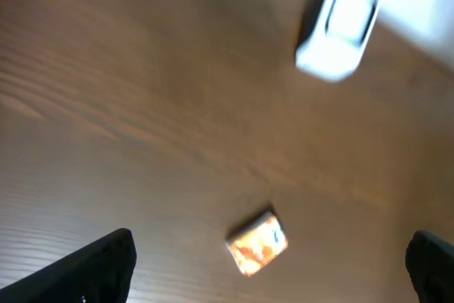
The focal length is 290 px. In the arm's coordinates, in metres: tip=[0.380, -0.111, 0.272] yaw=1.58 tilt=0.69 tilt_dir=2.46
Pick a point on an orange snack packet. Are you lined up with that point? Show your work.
Orange snack packet: pixel (258, 245)
Going straight down, the gripper lands at: (159, 182)
Error right in the image ≈ 0.125 m
Error up in the image ≈ -0.085 m
Image right, in the arm's axes = (cos(yaw), sin(yaw)) = (cos(1.58), sin(1.58)) = (-0.009, 1.000)
Image up, in the arm's axes = (-sin(yaw), cos(yaw)) = (-1.000, -0.009)
Move = error right · image right + error up · image up = 0.125 · (-0.009, 1.000) + (-0.085) · (-1.000, -0.009) = (0.084, 0.126) m
New position = tip + move = (0.380, -0.111) + (0.084, 0.126) = (0.464, 0.015) m
Distance to move = √(0.084² + 0.126²) = 0.151 m
Lined up (within 0.02 m)? 0.151 ≥ 0.02, so no
